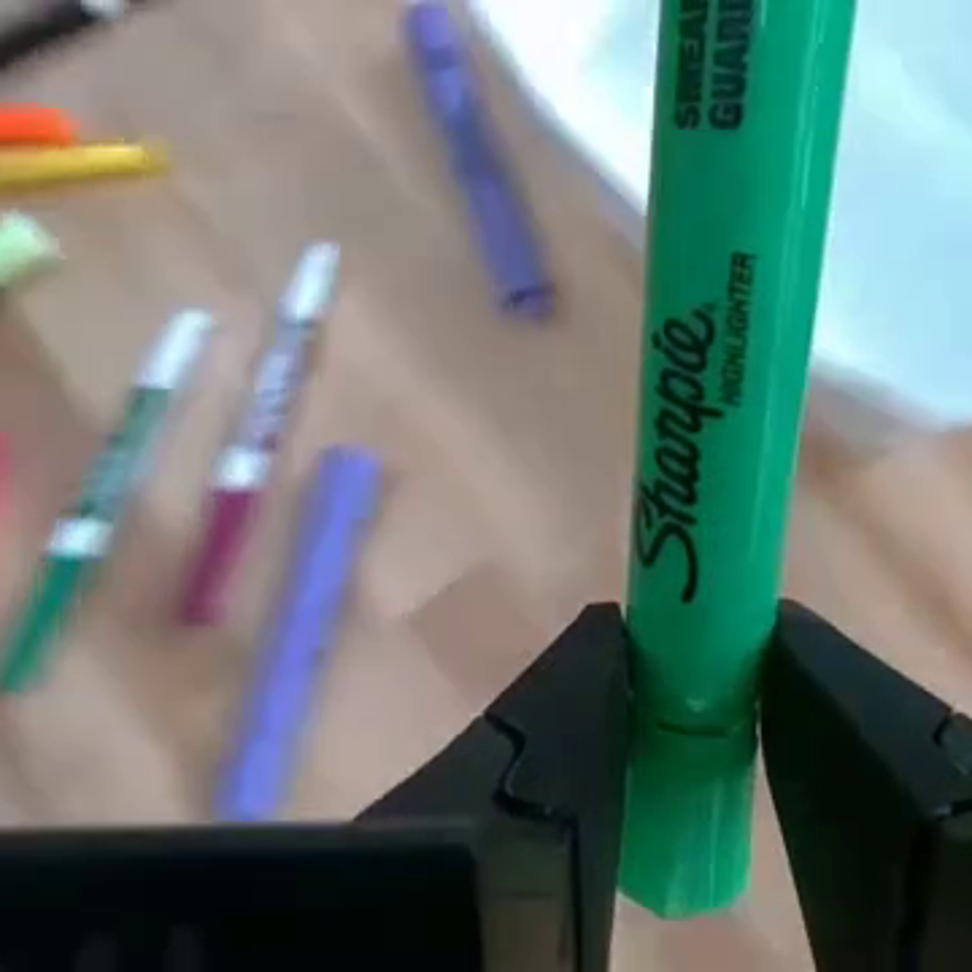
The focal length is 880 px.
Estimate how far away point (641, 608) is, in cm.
9.5
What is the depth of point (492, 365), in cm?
30.2
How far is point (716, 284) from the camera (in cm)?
8.3
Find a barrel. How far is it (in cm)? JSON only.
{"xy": [733, 322], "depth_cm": 8.3}
